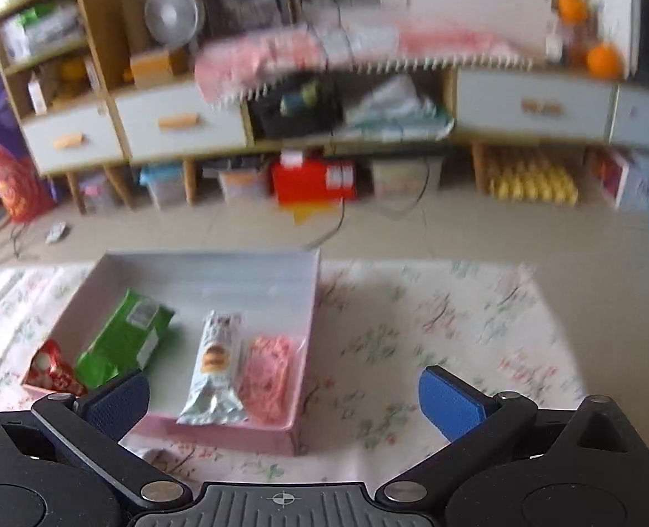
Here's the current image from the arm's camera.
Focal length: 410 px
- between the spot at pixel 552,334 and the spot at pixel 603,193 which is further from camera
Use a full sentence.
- Between the spot at pixel 552,334 and the spot at pixel 603,193, the more distant from the lens is the spot at pixel 603,193.
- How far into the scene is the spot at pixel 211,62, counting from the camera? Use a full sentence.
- In camera coordinates, the spot at pixel 211,62 has a depth of 91.4 centimetres.
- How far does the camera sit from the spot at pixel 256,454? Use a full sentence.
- The spot at pixel 256,454 is at a depth of 27.7 centimetres.
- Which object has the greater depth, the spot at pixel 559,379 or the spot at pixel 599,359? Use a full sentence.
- Between the spot at pixel 559,379 and the spot at pixel 599,359, the one lying at greater depth is the spot at pixel 599,359.
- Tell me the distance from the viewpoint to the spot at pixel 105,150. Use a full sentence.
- The spot at pixel 105,150 sits 104.2 centimetres from the camera.
